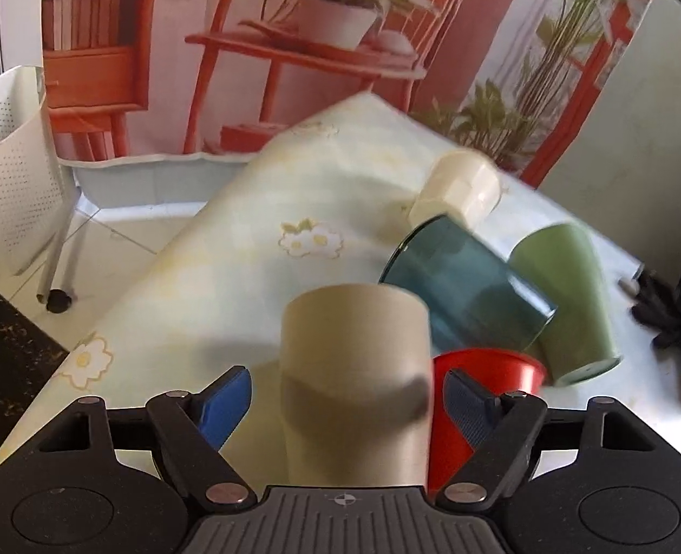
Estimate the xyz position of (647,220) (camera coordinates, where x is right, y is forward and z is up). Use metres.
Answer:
(1.136, 1.175, 0.210)

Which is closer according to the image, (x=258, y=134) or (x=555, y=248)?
(x=555, y=248)

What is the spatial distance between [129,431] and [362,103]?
17.62 inches

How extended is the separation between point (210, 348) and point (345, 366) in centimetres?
9.9

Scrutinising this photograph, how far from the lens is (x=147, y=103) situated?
619 mm

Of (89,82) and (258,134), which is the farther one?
(258,134)

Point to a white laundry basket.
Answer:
(2, 172)

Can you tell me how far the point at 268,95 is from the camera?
0.686 metres

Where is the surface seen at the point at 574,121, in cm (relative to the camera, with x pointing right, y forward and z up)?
(59.4, 85.3, 39.7)

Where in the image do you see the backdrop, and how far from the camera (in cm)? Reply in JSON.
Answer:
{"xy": [300, 20], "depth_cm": 58.4}

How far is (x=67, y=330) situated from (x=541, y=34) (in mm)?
1118

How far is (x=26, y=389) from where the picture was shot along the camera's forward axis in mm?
531

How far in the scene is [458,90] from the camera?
0.764m

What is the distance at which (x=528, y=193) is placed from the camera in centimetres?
43.0

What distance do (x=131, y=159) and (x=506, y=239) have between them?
2.268 feet

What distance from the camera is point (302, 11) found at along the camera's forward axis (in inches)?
22.46

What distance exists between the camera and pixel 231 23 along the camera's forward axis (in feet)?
1.835

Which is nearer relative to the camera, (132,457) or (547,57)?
(132,457)

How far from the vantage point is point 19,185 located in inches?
23.05
